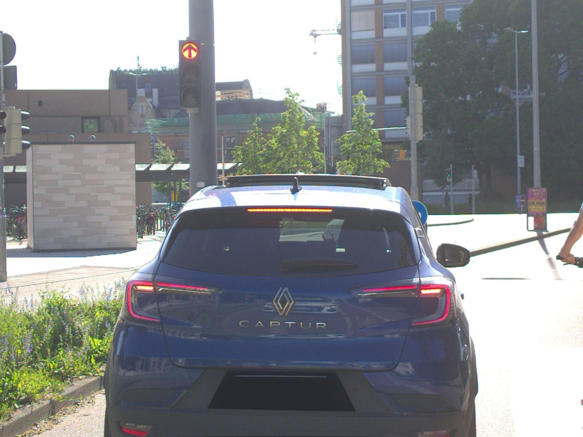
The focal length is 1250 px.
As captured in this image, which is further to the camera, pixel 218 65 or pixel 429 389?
pixel 218 65

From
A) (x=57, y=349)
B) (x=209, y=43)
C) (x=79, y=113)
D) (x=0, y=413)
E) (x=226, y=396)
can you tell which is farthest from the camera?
(x=79, y=113)

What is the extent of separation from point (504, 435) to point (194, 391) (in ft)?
9.76

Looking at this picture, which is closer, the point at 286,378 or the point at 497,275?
the point at 286,378

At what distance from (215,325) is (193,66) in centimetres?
936

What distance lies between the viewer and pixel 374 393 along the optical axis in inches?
217

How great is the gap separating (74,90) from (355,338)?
66.2 meters

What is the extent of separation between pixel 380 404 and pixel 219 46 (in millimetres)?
9956

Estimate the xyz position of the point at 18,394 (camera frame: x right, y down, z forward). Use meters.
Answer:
(-1.79, 1.15, 8.16)

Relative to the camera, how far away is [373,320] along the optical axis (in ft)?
18.3

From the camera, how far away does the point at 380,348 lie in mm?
5540

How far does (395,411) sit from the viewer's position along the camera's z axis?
533cm

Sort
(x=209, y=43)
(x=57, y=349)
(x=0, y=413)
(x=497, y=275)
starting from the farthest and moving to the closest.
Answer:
(x=497, y=275) > (x=209, y=43) > (x=57, y=349) > (x=0, y=413)

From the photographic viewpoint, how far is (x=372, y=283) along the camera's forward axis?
18.4 ft

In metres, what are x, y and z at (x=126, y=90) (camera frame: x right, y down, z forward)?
(-9.35, -7.24, 70.80)

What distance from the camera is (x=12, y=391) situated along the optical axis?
817 centimetres

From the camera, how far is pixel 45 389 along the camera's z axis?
329 inches

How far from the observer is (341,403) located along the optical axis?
548 centimetres

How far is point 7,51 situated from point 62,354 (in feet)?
46.0

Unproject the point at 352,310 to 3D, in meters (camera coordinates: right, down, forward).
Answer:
(0.27, 0.40, 5.50)

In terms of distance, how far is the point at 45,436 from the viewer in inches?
302

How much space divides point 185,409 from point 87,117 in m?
66.0
